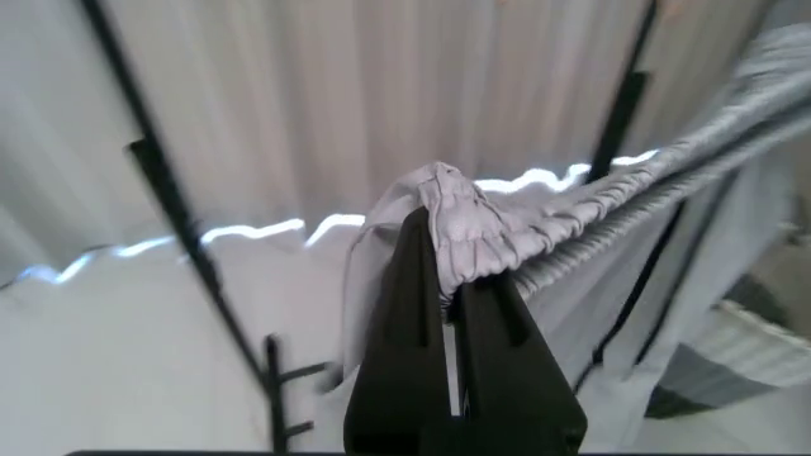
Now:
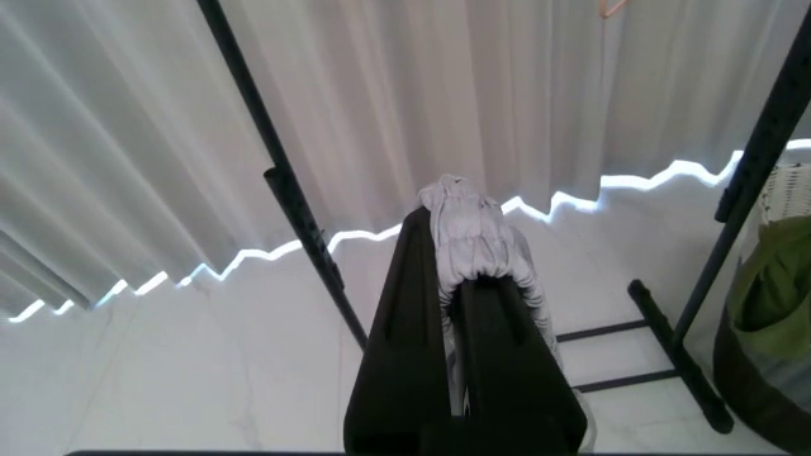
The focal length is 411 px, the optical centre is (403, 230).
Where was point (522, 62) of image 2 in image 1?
[407, 64]
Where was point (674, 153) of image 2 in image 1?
[530, 162]
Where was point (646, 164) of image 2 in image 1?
[510, 170]
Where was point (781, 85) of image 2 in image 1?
[613, 96]
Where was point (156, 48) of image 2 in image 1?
out of view
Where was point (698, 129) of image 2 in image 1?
[550, 141]
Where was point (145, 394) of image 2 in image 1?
out of view
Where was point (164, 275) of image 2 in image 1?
out of view
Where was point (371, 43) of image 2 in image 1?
[256, 24]
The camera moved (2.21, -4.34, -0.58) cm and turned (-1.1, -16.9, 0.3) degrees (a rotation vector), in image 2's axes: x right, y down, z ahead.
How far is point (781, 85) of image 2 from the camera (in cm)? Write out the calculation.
Same point in image 1: (613, 96)
Lens distortion: small
Without the rotation = (613, 96) rotated by (1.1, 16.9, -0.3) degrees = (801, 52)
Disparity in y = 52 - 85 = -33 px
Pixels from centre = 52 - 230 = -178 px
Depth = (focal length × move down - pixels from centre × move ahead) / disparity = (411 × (-4.34) - (-178) × (-0.58)) / (-33) = (-1783.74 - 103.24) / (-33) = -1886.98 / (-33) = 57.2 cm
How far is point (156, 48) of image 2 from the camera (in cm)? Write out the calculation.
Same point in image 1: out of view, so can't triangulate
Depth by eye ≈ 105.4 cm
